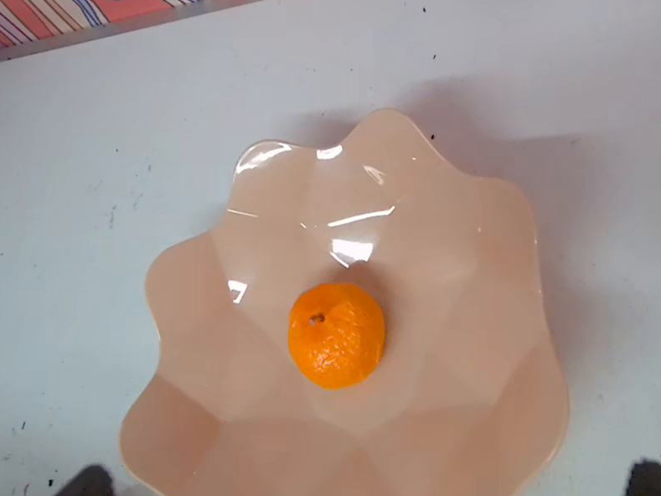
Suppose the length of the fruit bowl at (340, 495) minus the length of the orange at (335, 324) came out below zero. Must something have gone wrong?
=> yes
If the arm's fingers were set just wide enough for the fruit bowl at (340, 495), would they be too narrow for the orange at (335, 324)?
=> no
